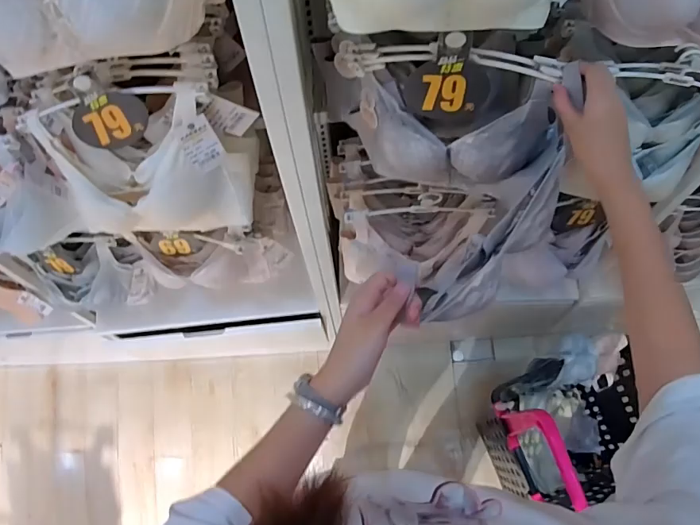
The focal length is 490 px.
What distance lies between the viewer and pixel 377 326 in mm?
462

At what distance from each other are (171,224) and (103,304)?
0.38 m

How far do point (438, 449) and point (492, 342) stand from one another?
400 millimetres

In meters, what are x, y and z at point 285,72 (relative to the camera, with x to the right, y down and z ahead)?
(-0.069, -0.199, 0.480)

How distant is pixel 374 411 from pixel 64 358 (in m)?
1.04

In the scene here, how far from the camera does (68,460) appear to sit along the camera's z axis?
4.664 ft

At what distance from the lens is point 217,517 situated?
40.0cm

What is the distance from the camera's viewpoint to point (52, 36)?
0.39 meters

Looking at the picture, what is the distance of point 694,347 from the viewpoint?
35.3 cm

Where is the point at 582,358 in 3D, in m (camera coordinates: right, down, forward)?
(0.541, 0.217, 1.034)

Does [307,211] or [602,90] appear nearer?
[602,90]

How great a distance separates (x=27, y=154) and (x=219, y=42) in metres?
0.33

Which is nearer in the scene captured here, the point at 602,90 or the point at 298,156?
the point at 602,90

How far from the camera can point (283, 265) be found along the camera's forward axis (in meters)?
1.01

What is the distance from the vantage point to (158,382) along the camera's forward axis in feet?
5.12

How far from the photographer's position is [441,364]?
5.000 ft

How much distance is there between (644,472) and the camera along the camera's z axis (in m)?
0.31

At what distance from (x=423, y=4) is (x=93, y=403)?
5.411 feet

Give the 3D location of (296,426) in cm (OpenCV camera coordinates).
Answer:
(-5.2, 15.7, 44.9)

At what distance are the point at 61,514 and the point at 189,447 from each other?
596 mm

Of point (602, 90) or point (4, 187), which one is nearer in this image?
point (602, 90)
